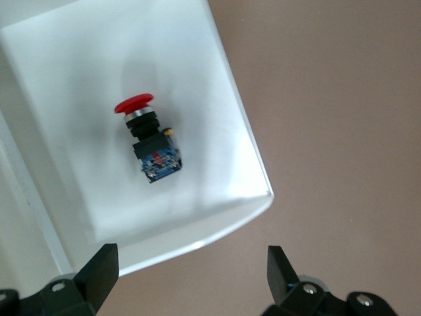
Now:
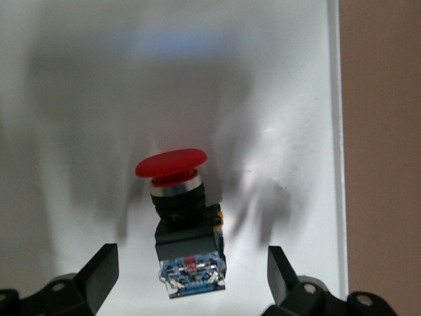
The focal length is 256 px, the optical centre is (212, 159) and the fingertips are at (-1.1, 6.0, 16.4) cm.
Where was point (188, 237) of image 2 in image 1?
[151, 140]
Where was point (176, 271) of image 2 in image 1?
[149, 164]
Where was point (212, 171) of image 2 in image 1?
[163, 110]
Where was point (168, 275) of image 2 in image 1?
[145, 167]
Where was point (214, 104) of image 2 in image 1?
[152, 74]
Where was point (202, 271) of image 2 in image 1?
[164, 160]
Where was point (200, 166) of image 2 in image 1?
[151, 102]
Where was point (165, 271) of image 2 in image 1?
[143, 165]
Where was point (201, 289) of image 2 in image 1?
[167, 173]
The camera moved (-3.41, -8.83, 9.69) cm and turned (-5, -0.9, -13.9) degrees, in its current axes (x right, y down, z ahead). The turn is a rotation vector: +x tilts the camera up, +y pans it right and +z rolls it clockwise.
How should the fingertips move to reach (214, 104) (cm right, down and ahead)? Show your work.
Match in image 1: (152, 74)
Lens distortion: small
With the camera's turn undone = (152, 74) rotated by (5, 0.9, 13.9) degrees = (180, 37)
Shift in y = 37 - 104 = -67 px
Pixels from centre = 37 - 159 = -122 px
Depth = (focal length · move down - pixels from centre · move ahead) / shift = (256 · (-8.83) - (-122) · 9.69) / (-67) = (-2260.48 - (-1182.18)) / (-67) = -1078.3 / (-67) = 16.1 cm
Right of the camera = (x - centre x) · depth / focal length = (214 - 212) · 16.1 / 256 = 0.1 cm
Down from the camera = (y - centre y) · depth / focal length = (104 - 159) · 16.1 / 256 = -3.5 cm
Offset = (right, down, depth) - fingertips = (0.1, -3.5, 16.1) - (-1.1, 6.0, 16.4) = (1.2, -9.5, -0.3) cm
Would closing now pinch that exact spot? no
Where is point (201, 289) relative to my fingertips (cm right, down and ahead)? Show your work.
Match in image 1: (167, 173)
Lens distortion: small
With the camera's turn undone = (167, 173) rotated by (5, 0.9, 13.9) degrees = (172, 140)
Shift in y = 140 - 289 = -149 px
Pixels from centre = 140 - 159 = -19 px
Depth = (focal length · move down - pixels from centre · move ahead) / shift = (256 · (-8.83) - (-19) · 9.69) / (-149) = (-2260.48 - (-184.11)) / (-149) = -2076.37 / (-149) = 13.9 cm
Right of the camera = (x - centre x) · depth / focal length = (201 - 212) · 13.9 / 256 = -0.6 cm
Down from the camera = (y - centre y) · depth / focal length = (289 - 159) · 13.9 / 256 = 7.1 cm
Offset = (right, down, depth) - fingertips = (-0.6, 7.1, 13.9) - (-1.1, 6.0, 16.4) = (0.5, 1.1, -2.5) cm
Would closing now pinch that exact spot? maybe
